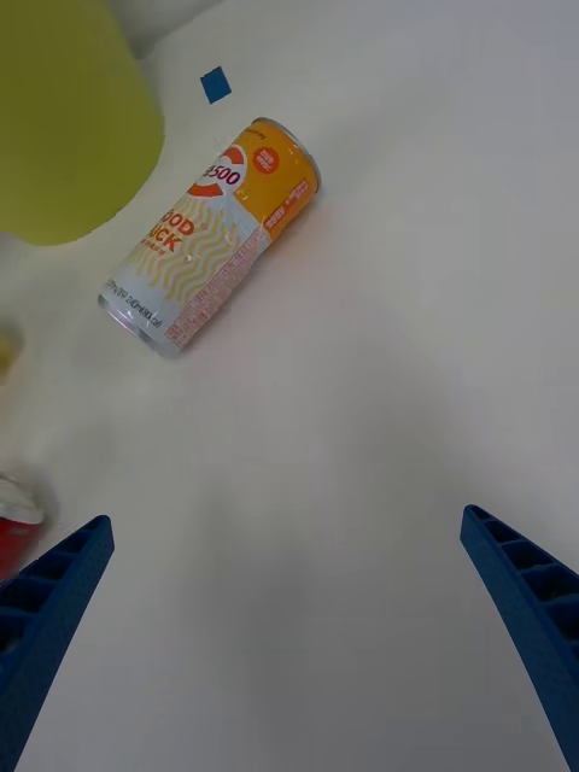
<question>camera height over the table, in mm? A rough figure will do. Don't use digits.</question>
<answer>Two hundred fourteen millimetres</answer>
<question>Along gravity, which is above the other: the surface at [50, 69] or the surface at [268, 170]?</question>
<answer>The surface at [50, 69]</answer>
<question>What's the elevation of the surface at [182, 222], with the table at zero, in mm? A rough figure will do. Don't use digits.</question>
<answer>Fifty-three millimetres</answer>
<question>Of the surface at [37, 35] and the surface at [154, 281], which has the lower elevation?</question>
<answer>The surface at [154, 281]</answer>
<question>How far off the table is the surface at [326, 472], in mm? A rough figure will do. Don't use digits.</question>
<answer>Zero millimetres</answer>
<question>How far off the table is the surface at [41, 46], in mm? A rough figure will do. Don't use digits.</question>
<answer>One hundred three millimetres</answer>
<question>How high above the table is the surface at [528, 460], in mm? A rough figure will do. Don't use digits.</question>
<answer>Zero millimetres</answer>
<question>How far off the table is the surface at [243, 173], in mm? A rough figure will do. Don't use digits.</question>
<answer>Fifty-one millimetres</answer>
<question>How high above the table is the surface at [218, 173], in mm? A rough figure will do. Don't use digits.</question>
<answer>Fifty-four millimetres</answer>
